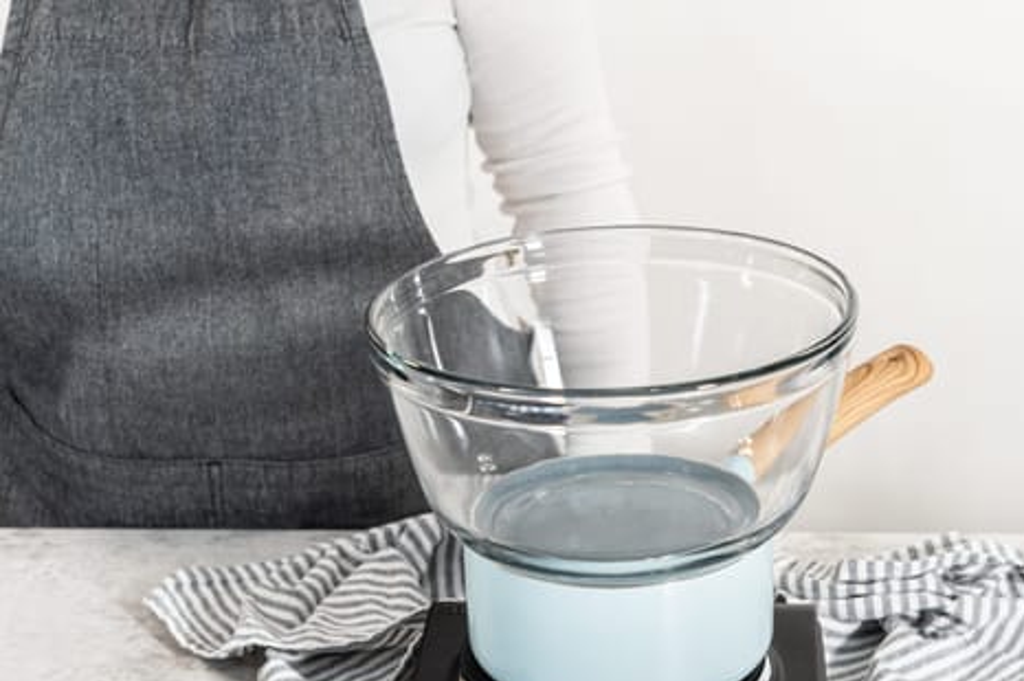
End to end, the clear glass bowl rim located at (620, 392) spans about 25 cm.
The camera sees the clear glass bowl rim located at (620, 392) at a depth of 121 cm.
